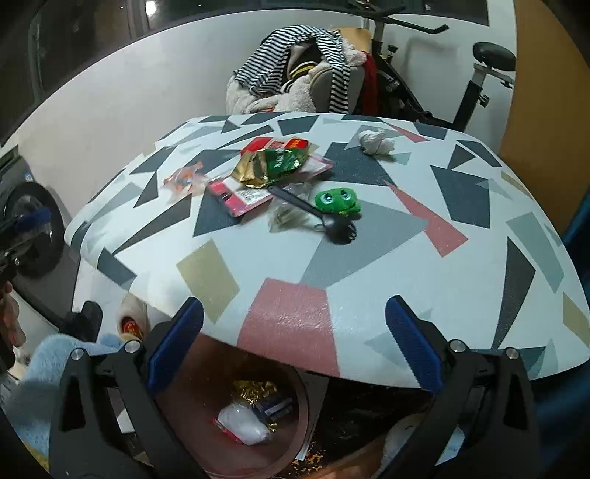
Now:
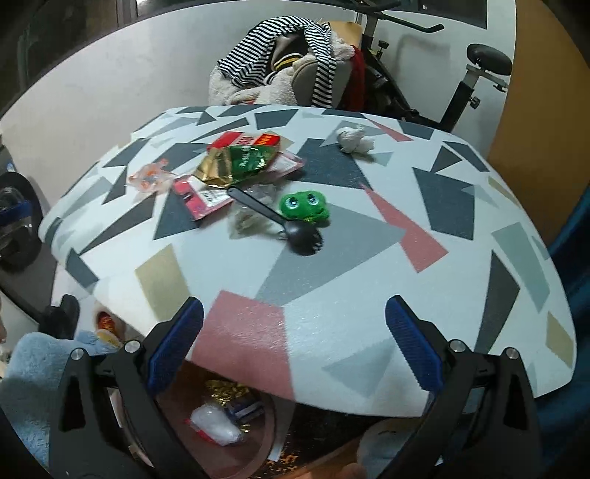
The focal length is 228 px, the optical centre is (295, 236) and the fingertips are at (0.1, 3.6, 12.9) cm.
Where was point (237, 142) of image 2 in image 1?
[269, 146]
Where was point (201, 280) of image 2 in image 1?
[244, 271]
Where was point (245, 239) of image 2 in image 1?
[284, 233]
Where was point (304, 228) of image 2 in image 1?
[339, 220]
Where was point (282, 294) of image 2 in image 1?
[323, 278]
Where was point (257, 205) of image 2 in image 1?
[296, 201]
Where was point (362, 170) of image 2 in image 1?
[385, 169]
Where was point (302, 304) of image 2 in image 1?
[342, 286]
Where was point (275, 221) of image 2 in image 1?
[313, 215]
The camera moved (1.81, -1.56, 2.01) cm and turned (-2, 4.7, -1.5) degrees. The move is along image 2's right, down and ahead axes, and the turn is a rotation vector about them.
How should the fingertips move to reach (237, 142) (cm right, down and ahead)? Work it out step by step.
Match in image 1: (269, 146)
Lens distortion: too large to triangulate
Estimated depth ~ 28.3 cm
Right of the camera ~ -7.8 cm
Down from the camera ~ -12.7 cm
From the fingertips = (right, down, depth) - fingertips = (-7.8, -12.7, 28.3) - (0.1, 3.6, 12.9) = (-7.9, -16.3, 15.4) cm
Between the fingers? no
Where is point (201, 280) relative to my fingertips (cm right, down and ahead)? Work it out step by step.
Match in image 1: (244, 271)
Lens distortion: too large to triangulate
Estimated depth ~ 18.8 cm
Right of the camera ~ -8.4 cm
Down from the camera ~ 3.9 cm
From the fingertips = (right, down, depth) - fingertips = (-8.4, 3.9, 18.8) - (0.1, 3.6, 12.9) = (-8.5, 0.3, 5.9) cm
Between the fingers? no
